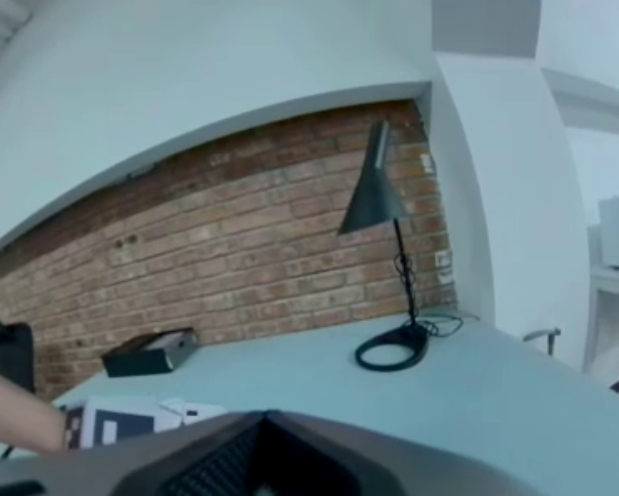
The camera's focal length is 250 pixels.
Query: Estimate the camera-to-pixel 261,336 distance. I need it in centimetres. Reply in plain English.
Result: Seen from the camera, pixel 261,336 lies at a depth of 77.3 cm.
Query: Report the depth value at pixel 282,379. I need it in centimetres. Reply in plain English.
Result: Pixel 282,379 has a depth from the camera of 48.1 cm.
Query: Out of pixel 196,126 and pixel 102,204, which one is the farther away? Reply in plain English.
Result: Measured from the camera, the farther of pixel 196,126 and pixel 102,204 is pixel 102,204.
